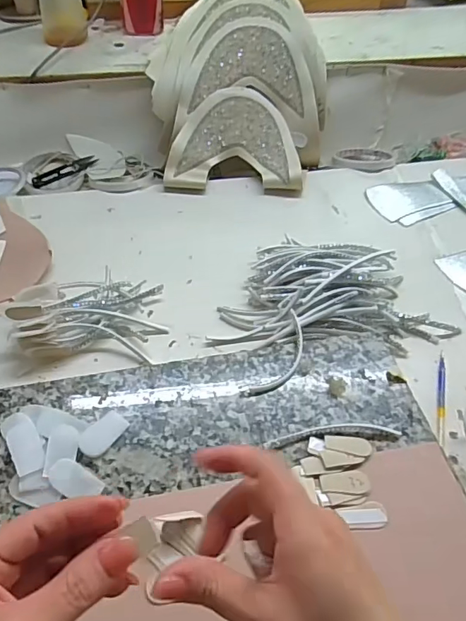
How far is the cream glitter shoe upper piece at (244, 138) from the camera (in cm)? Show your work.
Endpoints: (164, 169), (303, 169)
True size ≈ 18.8 cm
Size in pixels = 303 - 164 = 139 px
Focal length ≈ 480 px
Depth = focal length · true size / size in pixels = 480 · 18.8 / 139 = 64.9 cm
